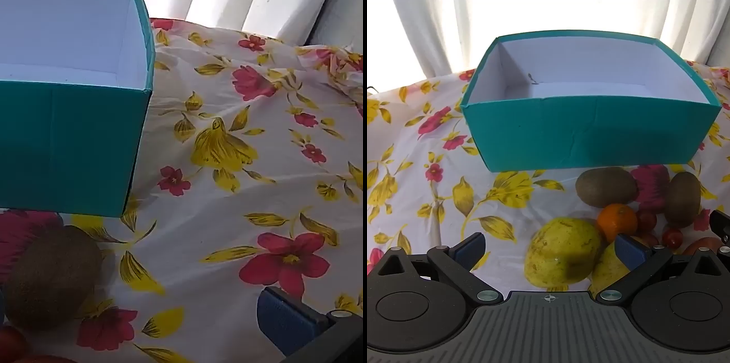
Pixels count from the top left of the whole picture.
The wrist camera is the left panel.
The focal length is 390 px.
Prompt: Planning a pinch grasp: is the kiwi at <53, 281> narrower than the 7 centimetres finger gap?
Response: Yes.

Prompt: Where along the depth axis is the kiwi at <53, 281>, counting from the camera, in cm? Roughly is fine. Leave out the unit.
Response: 21

